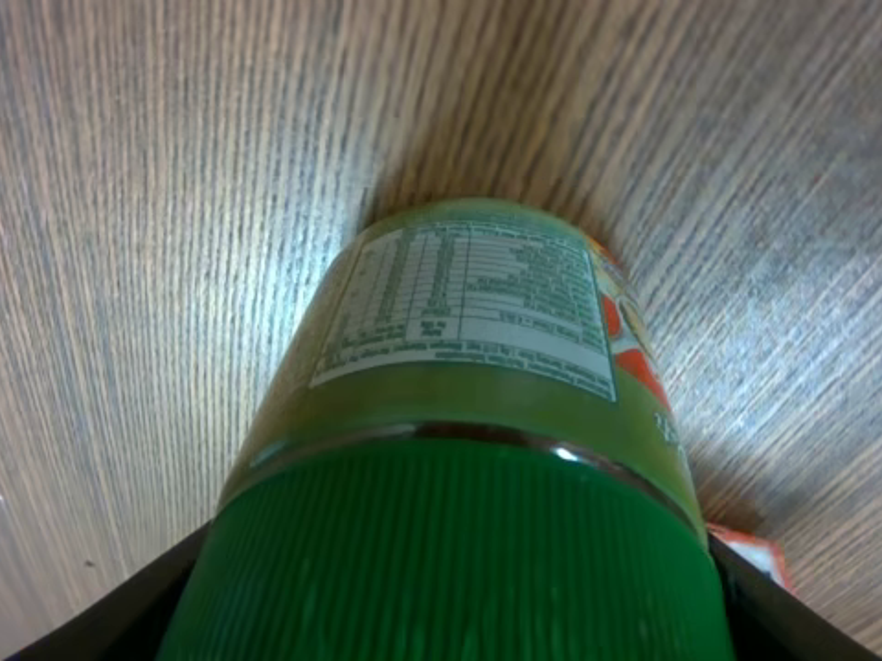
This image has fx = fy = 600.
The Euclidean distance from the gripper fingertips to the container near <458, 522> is 1.7 in.
